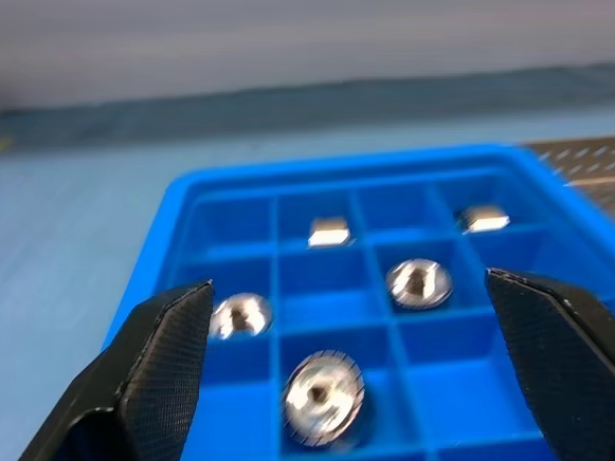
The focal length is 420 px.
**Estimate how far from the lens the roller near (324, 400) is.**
About 17.3cm.

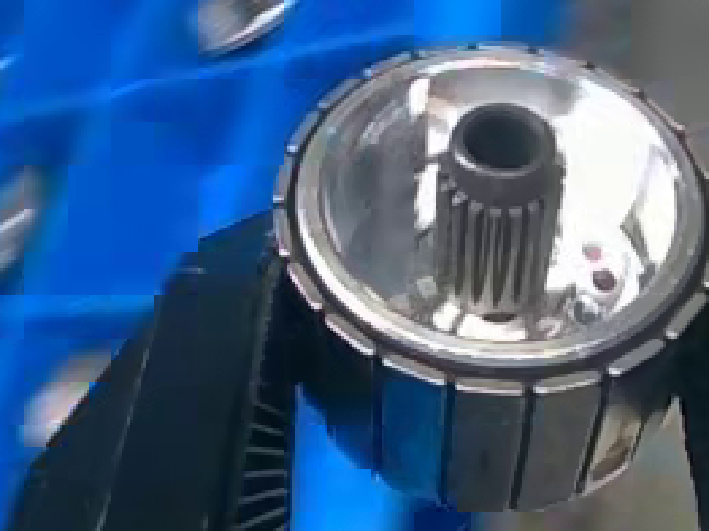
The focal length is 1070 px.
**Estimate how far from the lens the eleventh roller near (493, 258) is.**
About 8.2cm.

